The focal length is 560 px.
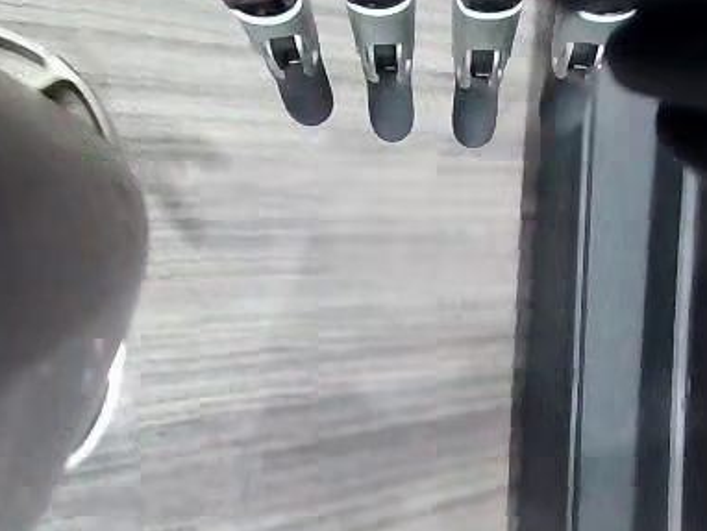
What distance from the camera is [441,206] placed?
639mm

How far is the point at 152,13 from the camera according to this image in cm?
55.0

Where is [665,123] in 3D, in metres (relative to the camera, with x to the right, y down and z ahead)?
(0.045, -0.021, 0.075)

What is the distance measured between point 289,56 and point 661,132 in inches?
3.46

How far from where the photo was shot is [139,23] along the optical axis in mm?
548

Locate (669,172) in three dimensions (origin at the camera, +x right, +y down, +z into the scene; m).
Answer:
(0.342, -0.102, 0.566)

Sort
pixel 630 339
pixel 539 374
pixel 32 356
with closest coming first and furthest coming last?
pixel 32 356, pixel 630 339, pixel 539 374

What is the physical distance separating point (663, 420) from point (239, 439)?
464 mm

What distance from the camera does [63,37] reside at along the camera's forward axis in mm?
534

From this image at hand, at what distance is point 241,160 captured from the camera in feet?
1.911

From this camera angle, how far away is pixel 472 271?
2.152ft

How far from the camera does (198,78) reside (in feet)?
1.852

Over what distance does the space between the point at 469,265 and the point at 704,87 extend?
603mm

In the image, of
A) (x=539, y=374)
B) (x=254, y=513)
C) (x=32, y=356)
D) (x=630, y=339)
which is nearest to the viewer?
(x=32, y=356)

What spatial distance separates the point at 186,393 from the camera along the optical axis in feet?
1.932

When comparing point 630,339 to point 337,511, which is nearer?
point 630,339

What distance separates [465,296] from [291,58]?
54.8 centimetres

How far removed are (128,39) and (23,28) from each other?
77mm

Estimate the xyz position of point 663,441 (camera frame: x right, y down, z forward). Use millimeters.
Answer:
(353, 202, 597)

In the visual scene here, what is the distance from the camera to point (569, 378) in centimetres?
62.1

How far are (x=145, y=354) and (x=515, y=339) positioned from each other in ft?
1.333

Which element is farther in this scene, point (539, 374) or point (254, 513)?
point (539, 374)
